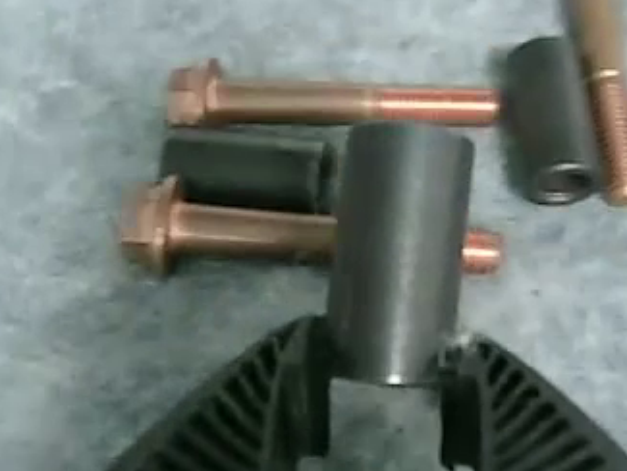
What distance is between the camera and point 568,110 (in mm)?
176

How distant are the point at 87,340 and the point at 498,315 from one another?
8.4 cm

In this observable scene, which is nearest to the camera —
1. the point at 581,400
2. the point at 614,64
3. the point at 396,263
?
the point at 396,263

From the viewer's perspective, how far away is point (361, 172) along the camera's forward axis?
12.9cm

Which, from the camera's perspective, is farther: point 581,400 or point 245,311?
point 245,311

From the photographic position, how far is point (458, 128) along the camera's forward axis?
0.195 meters

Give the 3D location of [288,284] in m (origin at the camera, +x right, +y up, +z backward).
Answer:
(-0.005, -0.010, -0.186)

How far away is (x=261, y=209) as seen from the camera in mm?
187

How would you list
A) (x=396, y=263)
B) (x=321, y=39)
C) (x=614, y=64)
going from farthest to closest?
1. (x=321, y=39)
2. (x=614, y=64)
3. (x=396, y=263)

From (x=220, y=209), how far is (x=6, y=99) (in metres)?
0.069

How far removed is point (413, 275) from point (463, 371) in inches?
0.61

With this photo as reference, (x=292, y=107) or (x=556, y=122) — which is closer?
(x=556, y=122)

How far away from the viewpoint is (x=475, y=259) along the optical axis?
0.173m

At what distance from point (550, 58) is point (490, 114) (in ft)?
0.059

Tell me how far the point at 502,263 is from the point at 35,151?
0.111 meters

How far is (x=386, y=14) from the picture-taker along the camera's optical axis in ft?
0.696

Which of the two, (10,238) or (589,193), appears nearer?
(589,193)

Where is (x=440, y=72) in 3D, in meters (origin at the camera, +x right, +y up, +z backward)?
(0.030, 0.039, -0.202)

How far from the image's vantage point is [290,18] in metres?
0.217

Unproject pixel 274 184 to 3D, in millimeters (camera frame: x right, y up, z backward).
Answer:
(-8, 11, -182)

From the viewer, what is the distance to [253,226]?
181mm

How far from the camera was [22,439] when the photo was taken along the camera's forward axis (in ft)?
0.597

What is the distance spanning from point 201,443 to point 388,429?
0.073 meters
